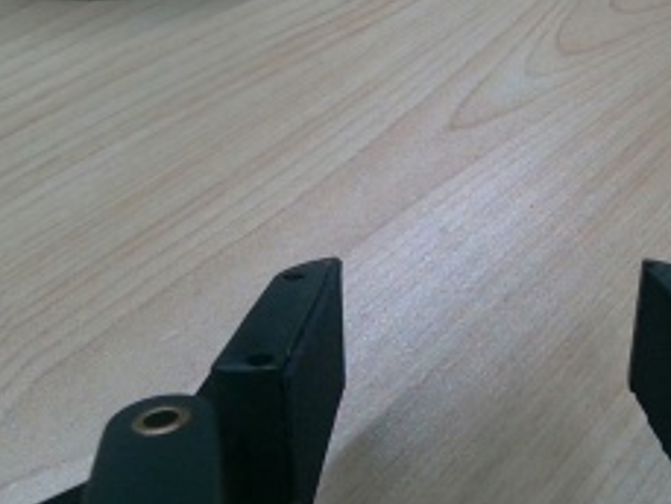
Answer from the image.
Input: Estimate the camera's range to the surface at x=268, y=209. Roughly is fine. Write numbers in words.
Output: Fifteen centimetres
Input: Estimate the camera's range to the surface at x=118, y=417. Roughly is fine. Write numbers in words.
Output: Seven centimetres
Input: Estimate the camera's range to the surface at x=353, y=414. Roughly is fine. Write numbers in words.
Output: Twelve centimetres
Input: Estimate the camera's range to the surface at x=575, y=405. Roughly is fine. Write numbers in words.
Output: Twelve centimetres
Input: Estimate the camera's range to the surface at x=505, y=353. Roughly is fine. Write numbers in words.
Output: Twelve centimetres
Input: Estimate the camera's range to the surface at x=446, y=253. Roughly is fine. Write numbers in words.
Output: Fourteen centimetres
Input: distance from camera to the surface at x=48, y=235? Roughly is fine. Write numbers in words.
Output: Fifteen centimetres
Input: Length of the straight line joining the surface at x=446, y=253 and the surface at x=268, y=209? Roughly is fine. Write numbers in words.
Output: Four centimetres
